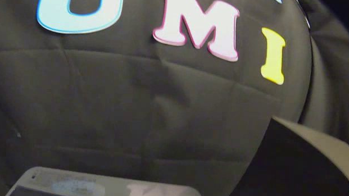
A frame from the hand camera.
Give me the depth of the black cloth wall at (x=91, y=100). Use centimetres. Answer: ~56.1cm.
Verify: pixel (x=225, y=175) has smaller depth from the camera than pixel (x=103, y=149). True or false? Answer: False.
Does pixel (x=146, y=160) appear closer to the camera than pixel (x=96, y=20) in this picture? True or false? Answer: False.
i need the depth for pixel (x=170, y=33)
Use centimetres. Answer: ~60.8cm.
distance camera pixel (x=19, y=26)
Use centimetres. Answer: ~42.5cm.
distance from camera to pixel (x=125, y=133)? Use centimetres. Answer: ~62.3cm.
What is the distance between the black cloth wall at (x=91, y=100) and pixel (x=170, y=33), measured point to point? Use centimetres. Answer: ~37.9cm.
